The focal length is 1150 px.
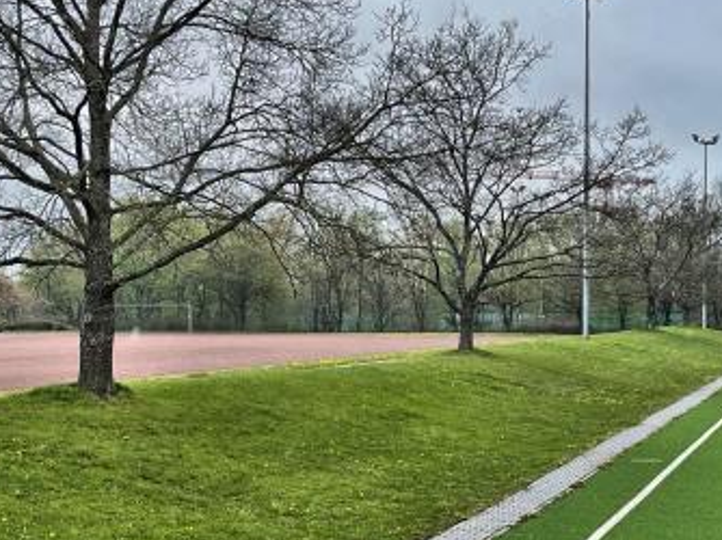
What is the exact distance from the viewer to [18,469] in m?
13.4

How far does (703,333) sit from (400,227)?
38.1 meters

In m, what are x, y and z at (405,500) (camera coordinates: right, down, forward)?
(0.57, 2.97, 14.74)

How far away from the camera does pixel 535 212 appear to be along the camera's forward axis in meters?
37.4

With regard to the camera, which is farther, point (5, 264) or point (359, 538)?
point (5, 264)

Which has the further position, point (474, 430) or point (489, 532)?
point (474, 430)

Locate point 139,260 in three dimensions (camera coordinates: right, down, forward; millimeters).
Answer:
(-5304, -227, 27677)

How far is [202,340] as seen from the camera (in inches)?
2591

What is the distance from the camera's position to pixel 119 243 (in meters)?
18.3

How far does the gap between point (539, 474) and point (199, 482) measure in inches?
211

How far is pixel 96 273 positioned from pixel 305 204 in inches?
136

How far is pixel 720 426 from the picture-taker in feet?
74.4

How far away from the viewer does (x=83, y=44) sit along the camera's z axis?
59.0ft

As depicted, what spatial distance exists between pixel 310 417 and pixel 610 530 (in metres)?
8.29

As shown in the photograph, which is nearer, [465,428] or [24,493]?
[24,493]

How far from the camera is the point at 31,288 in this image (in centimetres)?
1996

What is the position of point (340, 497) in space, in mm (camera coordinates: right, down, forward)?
(-260, 2899, 14512)

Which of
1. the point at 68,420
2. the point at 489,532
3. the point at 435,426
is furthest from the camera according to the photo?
the point at 435,426

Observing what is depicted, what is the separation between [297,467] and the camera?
53.3 ft

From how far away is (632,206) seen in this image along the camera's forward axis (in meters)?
40.4

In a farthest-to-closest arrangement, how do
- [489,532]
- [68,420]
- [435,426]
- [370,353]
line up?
[370,353]
[435,426]
[68,420]
[489,532]

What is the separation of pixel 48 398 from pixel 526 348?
23.5 meters

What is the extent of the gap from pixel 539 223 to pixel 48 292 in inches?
865
